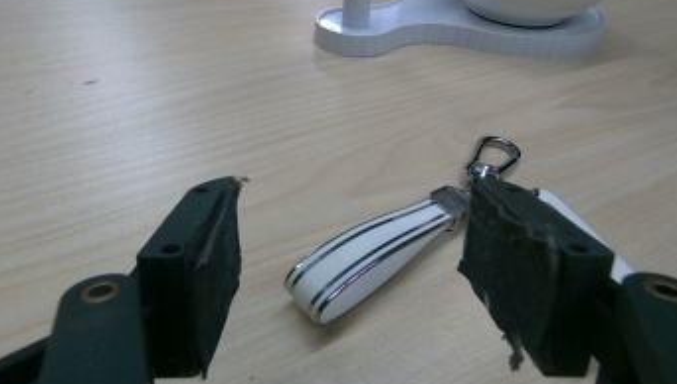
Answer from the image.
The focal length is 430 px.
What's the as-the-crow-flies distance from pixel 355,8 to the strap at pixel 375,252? Around 204 mm.
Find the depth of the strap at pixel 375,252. Estimated at 152 mm.
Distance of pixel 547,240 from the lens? Somewhere near 74 mm.
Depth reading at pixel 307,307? Depth: 142 mm.
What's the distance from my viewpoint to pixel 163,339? Around 71 mm.
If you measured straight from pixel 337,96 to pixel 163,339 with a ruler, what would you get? It comes to 206 mm.
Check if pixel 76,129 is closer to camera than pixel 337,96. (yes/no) Yes.
